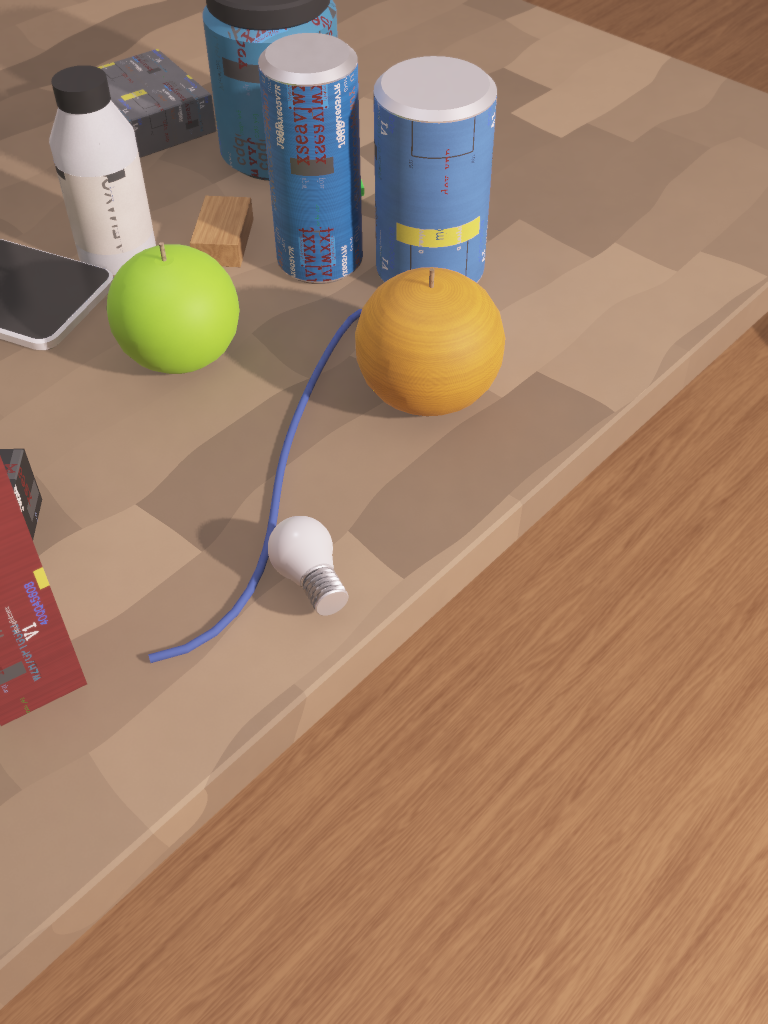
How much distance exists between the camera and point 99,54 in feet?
2.862

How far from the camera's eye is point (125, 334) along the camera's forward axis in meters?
0.588

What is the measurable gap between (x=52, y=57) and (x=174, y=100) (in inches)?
6.68

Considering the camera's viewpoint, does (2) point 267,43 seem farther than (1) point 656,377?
Yes

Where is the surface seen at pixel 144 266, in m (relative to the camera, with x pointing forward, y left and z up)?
(0.584, 0.125, 0.129)

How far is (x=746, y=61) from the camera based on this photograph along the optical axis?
2281mm

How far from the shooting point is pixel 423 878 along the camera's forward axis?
1.148m

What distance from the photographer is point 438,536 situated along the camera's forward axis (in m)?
0.545

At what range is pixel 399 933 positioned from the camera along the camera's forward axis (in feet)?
3.644

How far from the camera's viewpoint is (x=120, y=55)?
0.871 m

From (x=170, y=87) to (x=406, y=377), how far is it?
0.358 meters

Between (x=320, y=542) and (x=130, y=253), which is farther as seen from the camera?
(x=130, y=253)

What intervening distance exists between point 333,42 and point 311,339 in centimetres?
16.0

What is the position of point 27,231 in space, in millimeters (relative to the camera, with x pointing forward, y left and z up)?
(716, 229, 180)

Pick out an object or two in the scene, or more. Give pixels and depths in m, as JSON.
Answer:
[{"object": "block", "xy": [224, 229], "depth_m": 0.687}]

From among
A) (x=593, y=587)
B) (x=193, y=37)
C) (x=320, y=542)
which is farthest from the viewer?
(x=593, y=587)

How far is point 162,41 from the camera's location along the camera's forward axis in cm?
88.6

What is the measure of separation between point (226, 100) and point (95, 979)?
2.712ft
